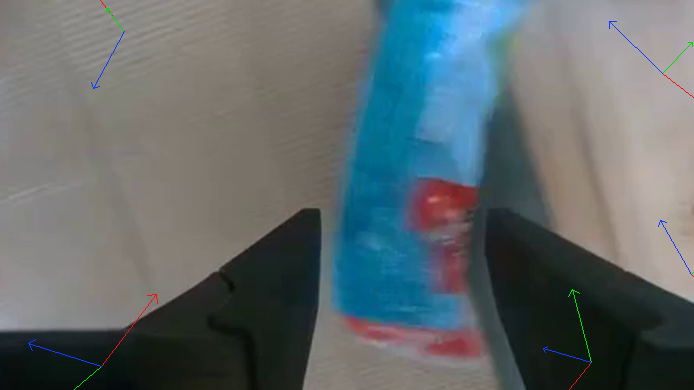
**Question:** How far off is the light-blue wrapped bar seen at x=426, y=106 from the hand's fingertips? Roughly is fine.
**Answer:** 3 cm

